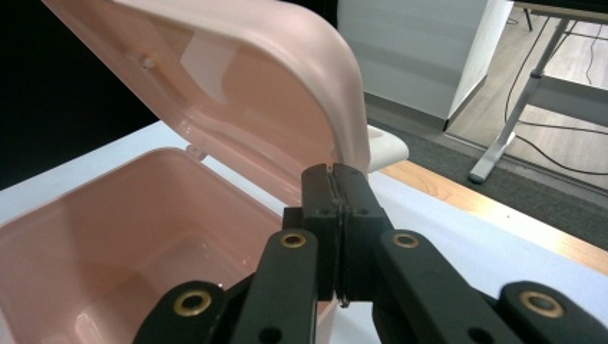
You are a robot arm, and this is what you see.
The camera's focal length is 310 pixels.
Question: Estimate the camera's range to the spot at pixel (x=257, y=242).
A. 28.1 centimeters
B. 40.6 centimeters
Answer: A.

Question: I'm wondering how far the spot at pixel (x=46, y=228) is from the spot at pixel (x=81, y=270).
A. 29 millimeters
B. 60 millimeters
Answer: B.

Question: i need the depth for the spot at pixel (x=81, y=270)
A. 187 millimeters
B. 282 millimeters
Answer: B.

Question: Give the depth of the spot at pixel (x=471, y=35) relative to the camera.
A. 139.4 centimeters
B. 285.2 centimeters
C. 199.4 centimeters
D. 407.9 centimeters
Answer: A.

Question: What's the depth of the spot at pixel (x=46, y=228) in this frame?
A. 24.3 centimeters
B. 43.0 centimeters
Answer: A.

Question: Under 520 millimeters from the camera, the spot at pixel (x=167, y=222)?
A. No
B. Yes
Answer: B.

